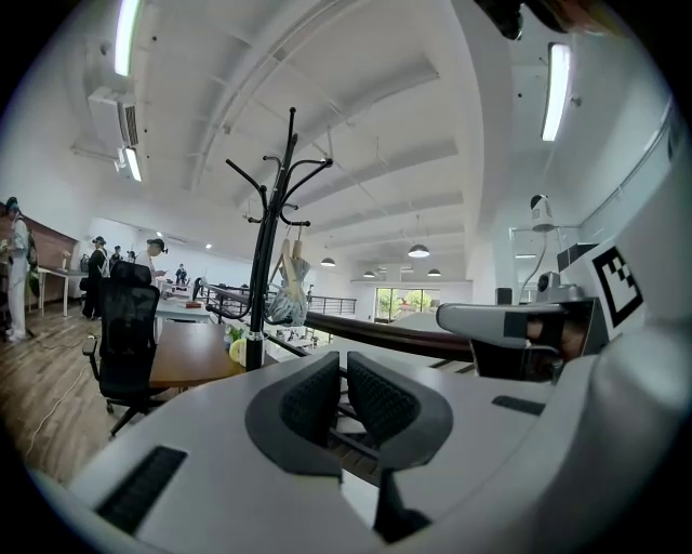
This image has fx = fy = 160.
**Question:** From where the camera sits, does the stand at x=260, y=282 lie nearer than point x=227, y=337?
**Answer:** Yes

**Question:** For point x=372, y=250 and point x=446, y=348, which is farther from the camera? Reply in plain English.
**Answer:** From the camera's viewpoint, the farther of point x=372, y=250 and point x=446, y=348 is point x=372, y=250.

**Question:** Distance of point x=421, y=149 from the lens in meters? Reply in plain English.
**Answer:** Judging by eye, point x=421, y=149 is 2.30 metres from the camera.

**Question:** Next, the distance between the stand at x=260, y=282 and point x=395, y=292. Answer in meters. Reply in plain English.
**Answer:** Measured point to point, the stand at x=260, y=282 and point x=395, y=292 are 5.25 metres apart.

